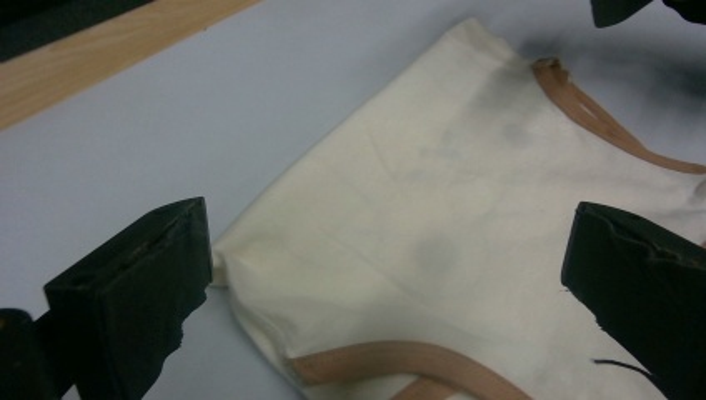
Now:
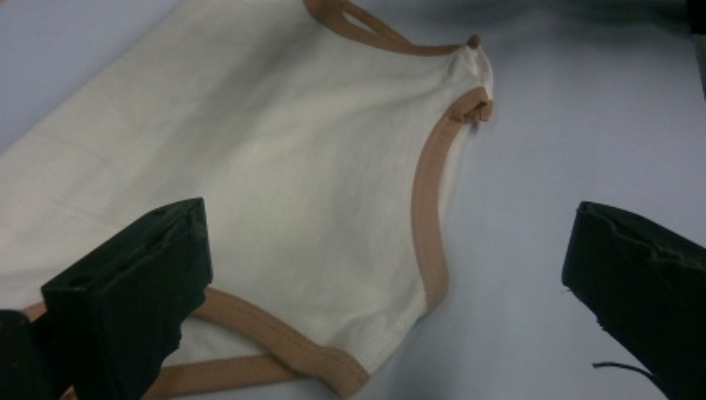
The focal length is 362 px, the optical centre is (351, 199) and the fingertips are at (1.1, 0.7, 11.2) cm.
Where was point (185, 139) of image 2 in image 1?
[439, 196]
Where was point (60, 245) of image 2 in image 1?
[334, 279]
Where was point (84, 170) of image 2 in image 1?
[348, 205]
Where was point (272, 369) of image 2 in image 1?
out of view
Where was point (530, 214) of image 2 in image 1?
out of view
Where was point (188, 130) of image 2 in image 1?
[441, 188]
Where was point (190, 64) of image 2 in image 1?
[435, 116]
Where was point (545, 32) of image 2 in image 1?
out of view
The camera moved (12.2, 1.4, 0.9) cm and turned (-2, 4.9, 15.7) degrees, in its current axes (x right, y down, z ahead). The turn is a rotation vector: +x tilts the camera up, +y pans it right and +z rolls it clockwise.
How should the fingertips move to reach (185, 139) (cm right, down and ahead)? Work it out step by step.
In image 1: (439, 196)
Lens distortion: small
With the camera's turn undone = (439, 196) rotated by (2, -4.9, -15.7) degrees = (402, 164)
Parallax in x = 402 - 185 = 217 px
Pixels from centre = 402 - 351 = 51 px
Depth = (focal length × move right - pixels from centre × move ahead) / parallax = (362 × 12.2 - 51 × 0.9) / 217 = (4416.4 - 45.9) / 217 = 4370.5 / 217 = 20.1 cm
Right of the camera = (x - centre x) × depth / focal length = (185 - 351) × 20.1 / 362 = -9.2 cm
Down from the camera = (y - centre y) × depth / focal length = (139 - 199) × 20.1 / 362 = -3.3 cm
From the fingertips = (right, down, depth) - fingertips = (-9.2, -3.3, 20.1) - (1.1, 0.7, 11.2) = (-10.3, -4.0, 8.9) cm
Between the fingers? no
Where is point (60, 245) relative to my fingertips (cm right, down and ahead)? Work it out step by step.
In image 1: (334, 279)
Lens distortion: small
With the camera's turn undone = (334, 279) rotated by (2, -4.9, -15.7) degrees = (324, 272)
Parallax in x = 324 - 60 = 264 px
Pixels from centre = 324 - 351 = -27 px
Depth = (focal length × move right - pixels from centre × move ahead) / parallax = (362 × 12.2 - (-27) × 0.9) / 264 = (4416.4 - (-24.3)) / 264 = 4440.7 / 264 = 16.8 cm
Right of the camera ≈ -13.7 cm
Down from the camera ≈ 2.2 cm
From the fingertips = (right, down, depth) - fingertips = (-13.7, 2.2, 16.8) - (1.1, 0.7, 11.2) = (-14.8, 1.5, 5.6) cm
Between the fingers? no
